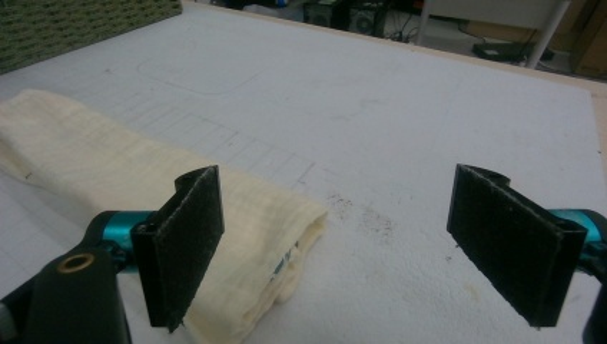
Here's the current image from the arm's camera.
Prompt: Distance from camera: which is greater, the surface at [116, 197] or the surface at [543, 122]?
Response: the surface at [543, 122]

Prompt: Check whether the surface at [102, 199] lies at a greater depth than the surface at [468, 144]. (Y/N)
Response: N

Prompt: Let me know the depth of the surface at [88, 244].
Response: approx. 70 millimetres

